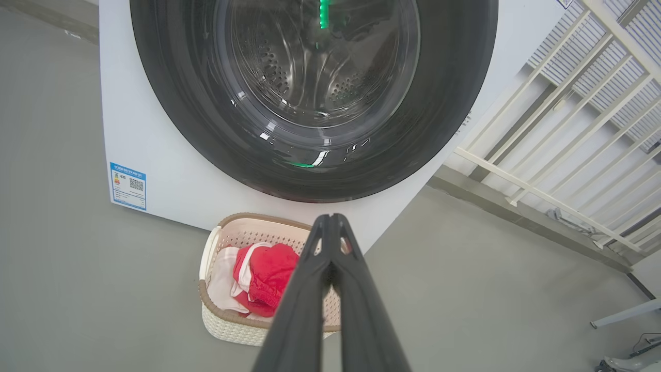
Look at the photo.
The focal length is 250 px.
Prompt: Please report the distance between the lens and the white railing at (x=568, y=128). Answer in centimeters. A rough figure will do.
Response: 148 cm

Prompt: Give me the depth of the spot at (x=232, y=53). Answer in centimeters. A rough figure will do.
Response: 40 cm

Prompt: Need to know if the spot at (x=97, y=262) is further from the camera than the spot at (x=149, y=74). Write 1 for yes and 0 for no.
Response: 1

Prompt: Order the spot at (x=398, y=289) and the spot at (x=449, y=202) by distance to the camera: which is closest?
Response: the spot at (x=398, y=289)

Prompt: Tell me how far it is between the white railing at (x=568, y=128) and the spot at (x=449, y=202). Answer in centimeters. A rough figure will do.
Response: 90 cm

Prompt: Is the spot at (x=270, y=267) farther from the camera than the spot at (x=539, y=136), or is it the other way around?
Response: the spot at (x=539, y=136)

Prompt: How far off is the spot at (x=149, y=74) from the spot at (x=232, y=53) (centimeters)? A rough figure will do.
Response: 12 cm

